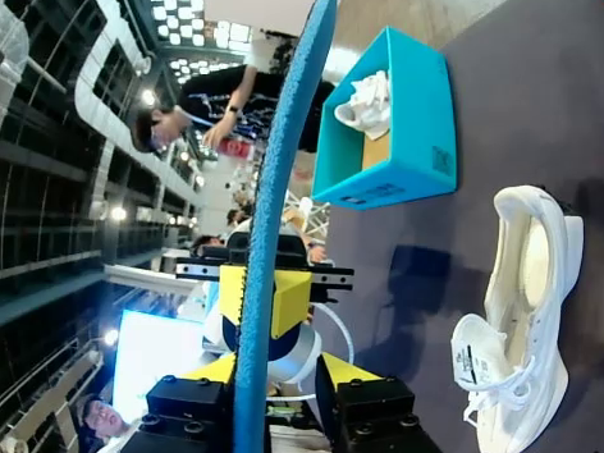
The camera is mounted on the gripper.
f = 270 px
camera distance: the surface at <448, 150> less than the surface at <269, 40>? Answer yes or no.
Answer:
yes
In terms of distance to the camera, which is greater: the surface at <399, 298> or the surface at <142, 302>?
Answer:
the surface at <142, 302>
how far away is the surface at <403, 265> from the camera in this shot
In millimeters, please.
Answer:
503 mm
